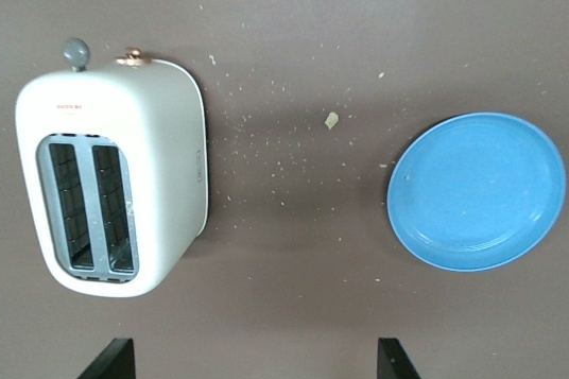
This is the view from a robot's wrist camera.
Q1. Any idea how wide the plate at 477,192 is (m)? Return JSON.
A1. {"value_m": 0.198}

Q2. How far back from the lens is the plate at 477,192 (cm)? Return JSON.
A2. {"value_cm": 49.6}

